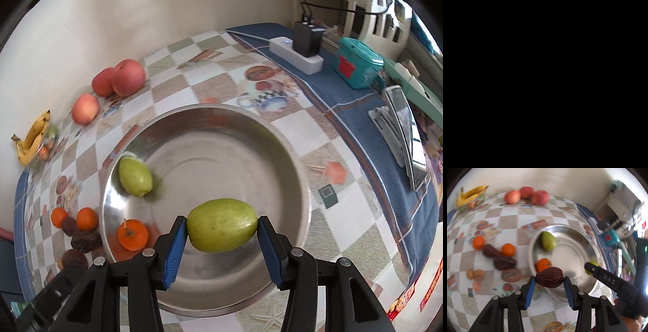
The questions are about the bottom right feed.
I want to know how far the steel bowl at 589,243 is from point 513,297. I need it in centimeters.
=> 27.8
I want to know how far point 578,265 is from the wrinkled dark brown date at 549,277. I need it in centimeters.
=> 15.8
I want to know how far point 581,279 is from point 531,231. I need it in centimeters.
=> 21.1
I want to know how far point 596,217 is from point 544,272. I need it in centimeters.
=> 66.1
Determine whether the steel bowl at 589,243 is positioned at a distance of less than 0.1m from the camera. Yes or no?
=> no
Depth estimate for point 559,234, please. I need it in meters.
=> 0.255
